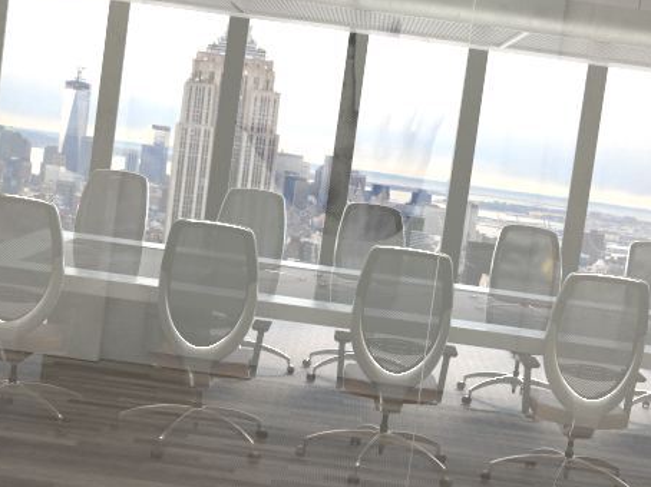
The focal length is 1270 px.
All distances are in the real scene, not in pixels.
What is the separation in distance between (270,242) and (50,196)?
646 millimetres

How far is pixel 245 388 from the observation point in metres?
3.72

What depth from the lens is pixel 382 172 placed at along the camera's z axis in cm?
365

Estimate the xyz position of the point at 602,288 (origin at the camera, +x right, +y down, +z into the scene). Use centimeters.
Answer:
(80, 13, 366)

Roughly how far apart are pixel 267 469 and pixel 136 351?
513 mm

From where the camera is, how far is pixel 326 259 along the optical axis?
3.68m

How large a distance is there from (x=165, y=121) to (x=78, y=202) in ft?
1.14

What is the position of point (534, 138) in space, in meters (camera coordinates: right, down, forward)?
(0.60, -0.30, 3.62)

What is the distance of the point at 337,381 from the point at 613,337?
31.8 inches

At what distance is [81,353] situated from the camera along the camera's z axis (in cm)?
373

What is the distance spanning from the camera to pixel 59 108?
3.66 metres

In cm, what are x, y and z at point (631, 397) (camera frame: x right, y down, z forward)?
(89, 45, 368)

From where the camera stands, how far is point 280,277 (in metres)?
3.69

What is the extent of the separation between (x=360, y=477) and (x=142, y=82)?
51.6 inches

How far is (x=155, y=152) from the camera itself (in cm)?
366

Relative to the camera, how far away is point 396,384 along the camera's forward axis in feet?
12.2

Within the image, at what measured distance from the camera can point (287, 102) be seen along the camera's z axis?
11.9 feet

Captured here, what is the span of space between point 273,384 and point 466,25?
1179mm
